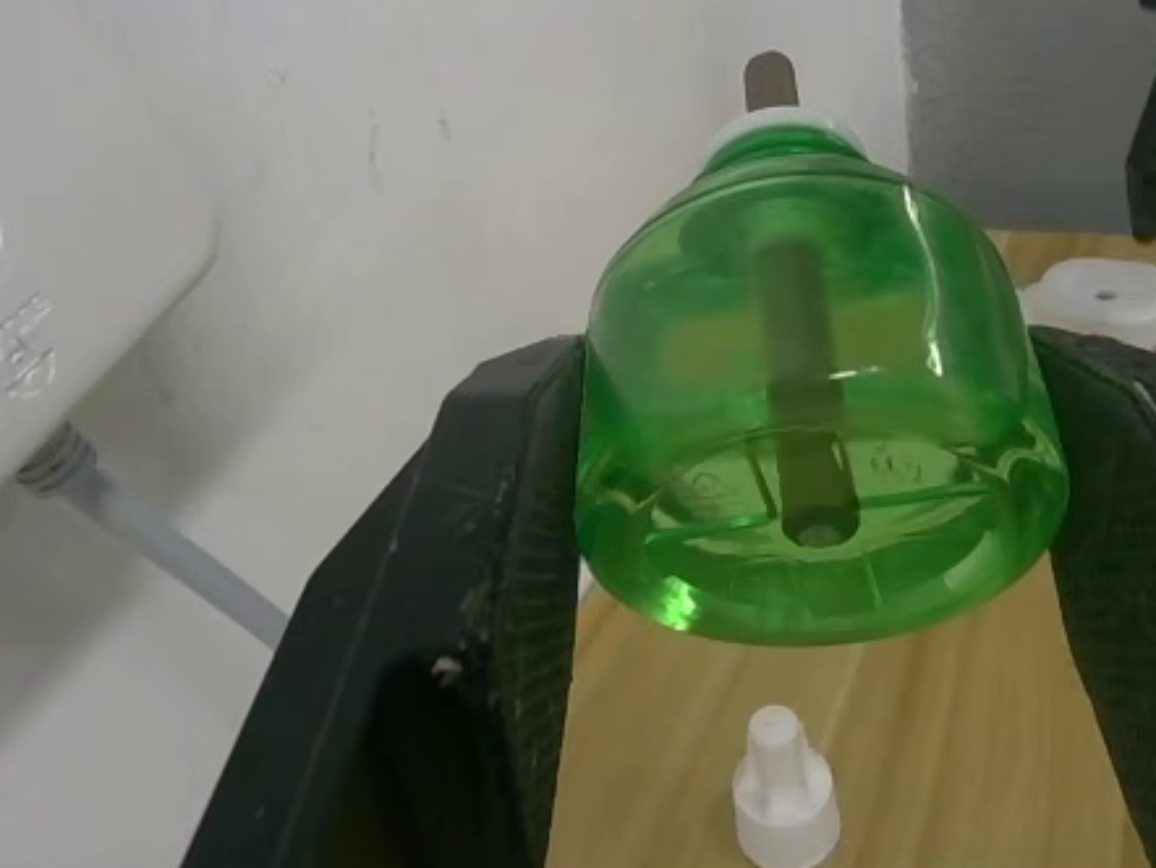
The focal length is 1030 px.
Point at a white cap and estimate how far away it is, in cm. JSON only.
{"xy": [785, 785], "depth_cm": 25.8}
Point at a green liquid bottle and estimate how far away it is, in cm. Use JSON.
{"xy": [819, 453], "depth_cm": 7.9}
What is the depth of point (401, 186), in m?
0.262
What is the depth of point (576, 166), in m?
0.336
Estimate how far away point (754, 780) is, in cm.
26.3
